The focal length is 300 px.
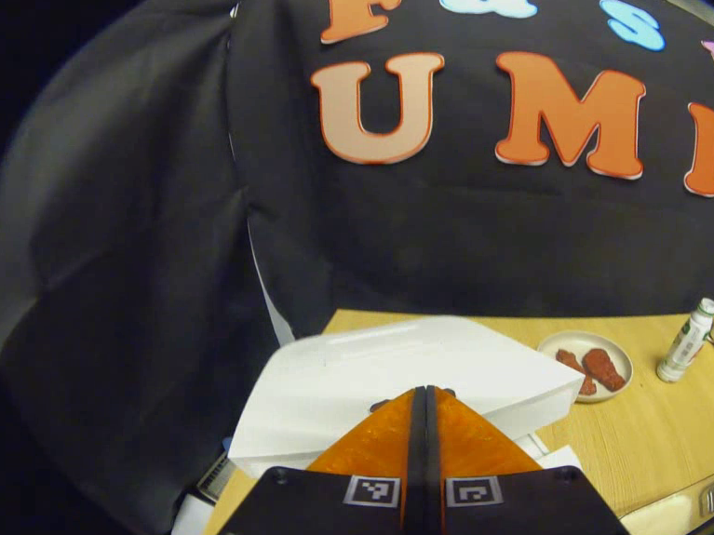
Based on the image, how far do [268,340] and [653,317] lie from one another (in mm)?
1168

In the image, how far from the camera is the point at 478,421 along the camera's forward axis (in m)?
0.102

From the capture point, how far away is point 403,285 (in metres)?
0.772

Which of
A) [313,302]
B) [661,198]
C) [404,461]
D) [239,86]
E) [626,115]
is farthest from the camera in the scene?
[313,302]

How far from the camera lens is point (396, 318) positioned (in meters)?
0.680

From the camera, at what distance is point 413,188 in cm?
64.0

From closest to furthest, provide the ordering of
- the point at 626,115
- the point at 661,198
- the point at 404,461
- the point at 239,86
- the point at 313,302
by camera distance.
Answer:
the point at 404,461 < the point at 626,115 < the point at 661,198 < the point at 239,86 < the point at 313,302

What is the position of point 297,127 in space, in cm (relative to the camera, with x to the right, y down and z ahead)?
(-17.5, -41.2, 69.3)

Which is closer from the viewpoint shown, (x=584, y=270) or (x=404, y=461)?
(x=404, y=461)

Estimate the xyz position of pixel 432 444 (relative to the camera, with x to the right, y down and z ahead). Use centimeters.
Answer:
(2.4, 7.4, 8.8)

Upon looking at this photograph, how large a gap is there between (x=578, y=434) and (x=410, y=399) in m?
0.379

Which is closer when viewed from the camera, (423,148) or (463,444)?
(463,444)

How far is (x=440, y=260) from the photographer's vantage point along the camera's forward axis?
696 mm

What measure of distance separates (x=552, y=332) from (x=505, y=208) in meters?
0.325

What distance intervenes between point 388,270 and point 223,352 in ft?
1.828

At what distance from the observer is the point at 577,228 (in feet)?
1.703

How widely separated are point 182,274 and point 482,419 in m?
0.761

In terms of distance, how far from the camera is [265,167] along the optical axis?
77.2 cm

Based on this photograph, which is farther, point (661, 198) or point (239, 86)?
point (239, 86)

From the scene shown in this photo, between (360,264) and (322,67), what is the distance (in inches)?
23.79

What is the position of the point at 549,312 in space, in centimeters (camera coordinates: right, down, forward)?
(48.6, 13.1, 63.5)

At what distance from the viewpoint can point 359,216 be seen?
73.0 centimetres

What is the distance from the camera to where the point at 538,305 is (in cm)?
64.1
